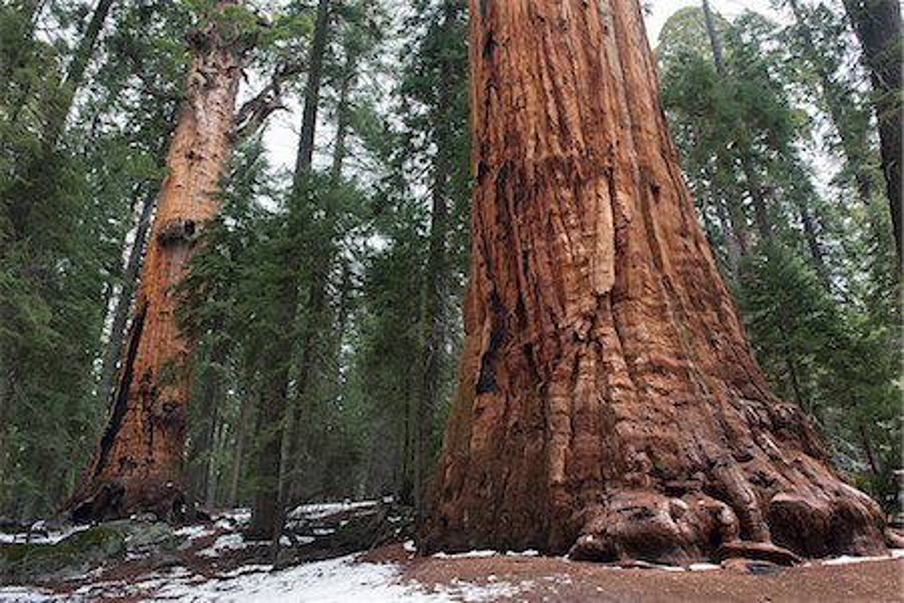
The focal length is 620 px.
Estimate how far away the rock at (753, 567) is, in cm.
353.7
